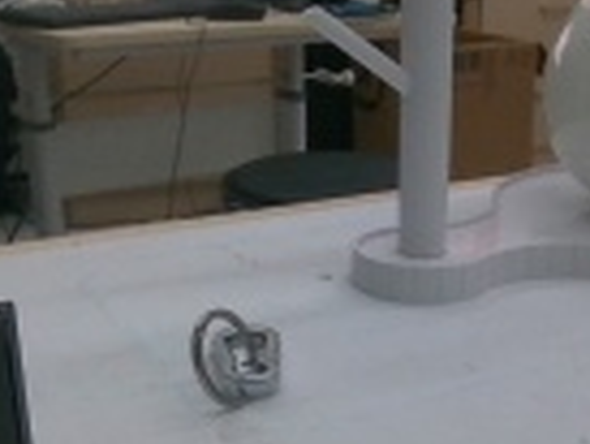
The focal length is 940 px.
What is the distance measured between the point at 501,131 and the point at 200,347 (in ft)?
7.586

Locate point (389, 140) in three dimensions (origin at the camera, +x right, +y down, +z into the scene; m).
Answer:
(0.251, -0.208, 2.429)

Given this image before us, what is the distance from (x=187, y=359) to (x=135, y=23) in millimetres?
1384

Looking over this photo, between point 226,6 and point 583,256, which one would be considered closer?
point 583,256

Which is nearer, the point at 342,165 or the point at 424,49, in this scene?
the point at 424,49

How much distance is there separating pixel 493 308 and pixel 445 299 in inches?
0.76

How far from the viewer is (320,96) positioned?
96.27 inches

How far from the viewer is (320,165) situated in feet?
4.781

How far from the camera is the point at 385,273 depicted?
1.219 ft

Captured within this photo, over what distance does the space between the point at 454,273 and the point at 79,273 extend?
0.522ft

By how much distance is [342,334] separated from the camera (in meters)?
0.339

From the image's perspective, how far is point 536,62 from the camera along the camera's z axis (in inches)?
98.73

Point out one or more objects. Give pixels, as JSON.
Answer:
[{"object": "ring", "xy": [239, 359]}]

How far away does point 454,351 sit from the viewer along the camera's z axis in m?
0.323

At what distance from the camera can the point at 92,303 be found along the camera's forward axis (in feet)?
1.214

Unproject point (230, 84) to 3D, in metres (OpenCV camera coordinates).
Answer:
(-0.140, -0.309, 2.183)

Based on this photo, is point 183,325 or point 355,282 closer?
point 183,325

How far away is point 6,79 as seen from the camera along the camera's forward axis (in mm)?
2481
